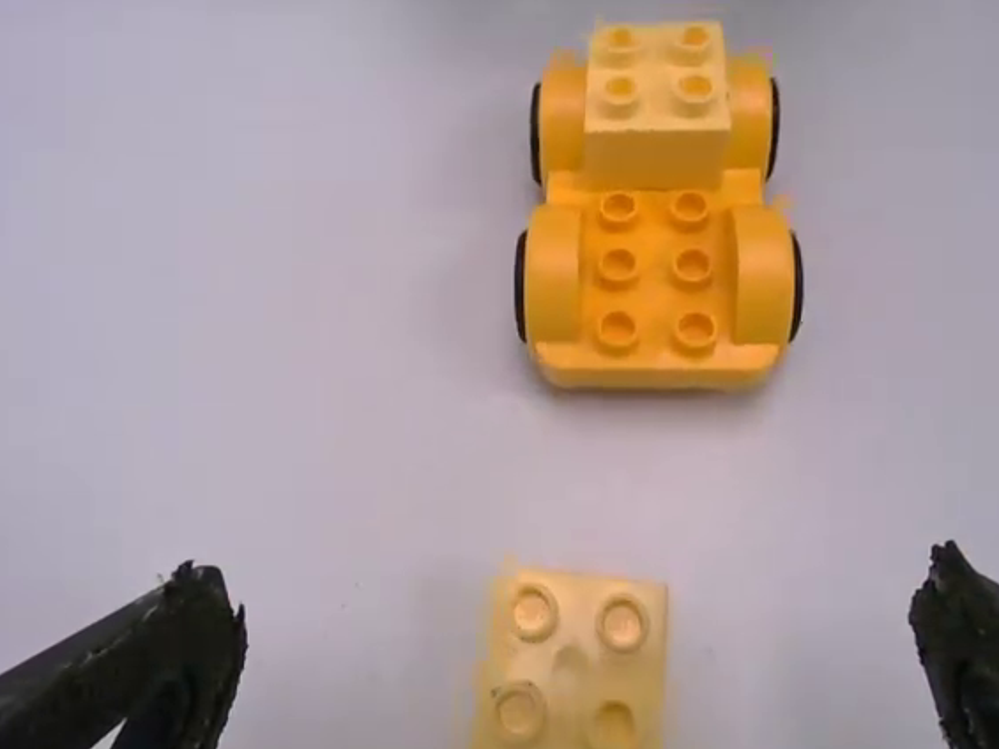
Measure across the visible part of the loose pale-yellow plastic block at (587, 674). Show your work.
True size ≈ 3.1 cm
Endpoints: (482, 669), (664, 678)
Size in pixels = √((664 - 482)² + (678 - 669)²) = 182 px
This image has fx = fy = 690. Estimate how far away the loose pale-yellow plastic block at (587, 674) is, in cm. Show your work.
Depth = focal length × true size / size in pixels = 690 × 3.1 / 182 = 11.8 cm
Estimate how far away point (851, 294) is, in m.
0.17
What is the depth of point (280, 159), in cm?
20.4
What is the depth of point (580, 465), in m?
0.15
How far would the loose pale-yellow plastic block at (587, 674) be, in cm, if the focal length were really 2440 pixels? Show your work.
Depth = focal length × true size / size in pixels = 2440 × 3.1 / 182 = 41.6 cm
